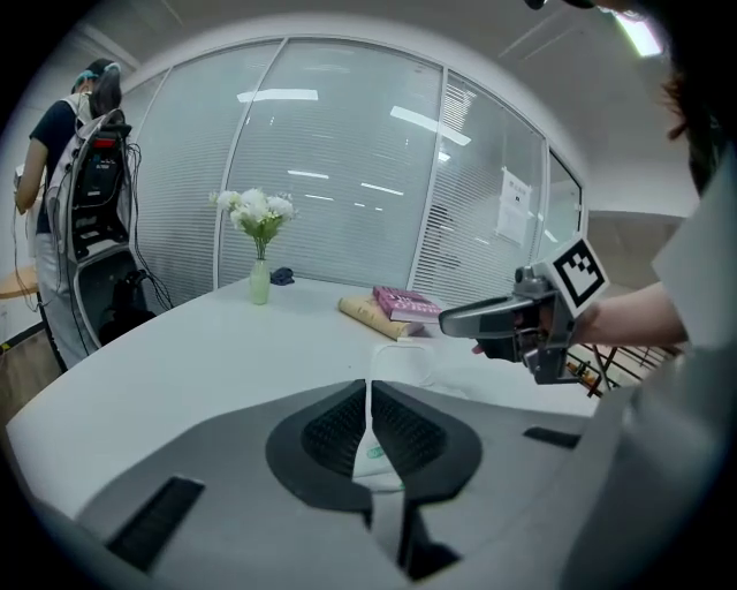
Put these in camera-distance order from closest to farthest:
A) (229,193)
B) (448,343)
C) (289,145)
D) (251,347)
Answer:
1. (251,347)
2. (229,193)
3. (448,343)
4. (289,145)

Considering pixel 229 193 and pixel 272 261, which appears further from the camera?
pixel 272 261

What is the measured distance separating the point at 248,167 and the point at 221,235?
398 mm

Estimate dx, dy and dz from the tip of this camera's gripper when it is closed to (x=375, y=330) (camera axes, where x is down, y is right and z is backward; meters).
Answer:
(0.039, 0.010, -0.338)

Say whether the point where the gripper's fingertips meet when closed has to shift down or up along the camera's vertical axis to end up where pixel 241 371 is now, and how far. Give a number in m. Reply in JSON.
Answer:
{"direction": "down", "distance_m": 0.062}

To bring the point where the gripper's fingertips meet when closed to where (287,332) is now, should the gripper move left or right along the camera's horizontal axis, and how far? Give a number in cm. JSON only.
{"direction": "left", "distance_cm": 18.4}

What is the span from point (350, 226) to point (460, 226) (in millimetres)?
650

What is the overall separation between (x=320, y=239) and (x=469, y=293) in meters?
0.98

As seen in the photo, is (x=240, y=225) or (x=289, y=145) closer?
(x=240, y=225)

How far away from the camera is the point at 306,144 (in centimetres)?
70.9

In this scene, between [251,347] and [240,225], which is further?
[240,225]

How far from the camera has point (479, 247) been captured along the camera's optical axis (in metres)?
0.99

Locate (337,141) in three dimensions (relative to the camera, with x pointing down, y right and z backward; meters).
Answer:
(-0.804, -0.161, -0.726)

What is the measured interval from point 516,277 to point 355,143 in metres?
0.98

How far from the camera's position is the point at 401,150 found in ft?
2.55

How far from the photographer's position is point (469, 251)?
3.249 feet

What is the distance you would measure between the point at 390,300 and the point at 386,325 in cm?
8.0

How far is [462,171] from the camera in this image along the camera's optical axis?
2.777ft

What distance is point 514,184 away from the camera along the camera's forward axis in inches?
35.92

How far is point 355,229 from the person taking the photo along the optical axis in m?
0.87

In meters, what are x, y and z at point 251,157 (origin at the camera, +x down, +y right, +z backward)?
(-0.738, -0.627, -0.678)

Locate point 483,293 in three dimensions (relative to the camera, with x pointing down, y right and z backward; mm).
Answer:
(-12, 800, -1093)

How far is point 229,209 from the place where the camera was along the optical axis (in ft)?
1.01

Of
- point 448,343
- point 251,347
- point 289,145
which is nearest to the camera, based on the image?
point 251,347

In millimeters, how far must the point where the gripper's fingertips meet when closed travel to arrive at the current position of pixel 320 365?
199

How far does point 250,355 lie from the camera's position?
0.830 feet

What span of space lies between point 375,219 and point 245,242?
2.329 ft
